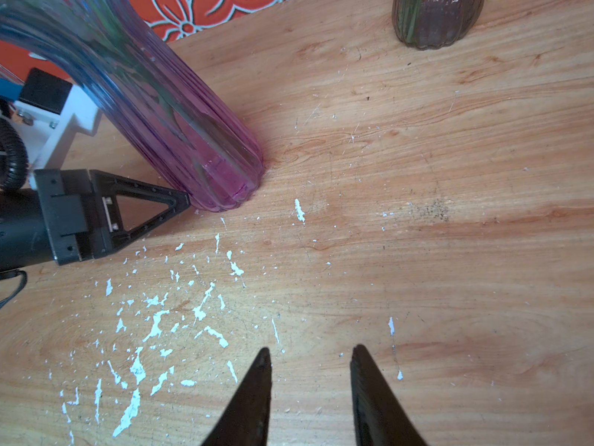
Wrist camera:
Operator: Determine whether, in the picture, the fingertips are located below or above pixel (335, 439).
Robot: above
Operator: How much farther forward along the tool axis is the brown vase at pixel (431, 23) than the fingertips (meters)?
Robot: about 0.297 m
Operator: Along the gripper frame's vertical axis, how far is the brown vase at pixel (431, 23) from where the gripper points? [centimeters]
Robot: up: 14.5 cm
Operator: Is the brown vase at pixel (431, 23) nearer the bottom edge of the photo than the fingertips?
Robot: no
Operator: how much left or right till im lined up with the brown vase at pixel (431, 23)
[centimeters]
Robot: right: 14.5 cm
